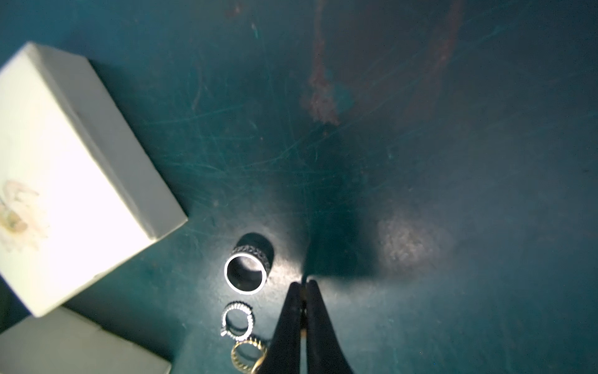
**State the gripper-frame displacement from the fingertips to the white box located at (88, 203). Use mm.**
93 mm left, 41 mm up and 12 mm forward.

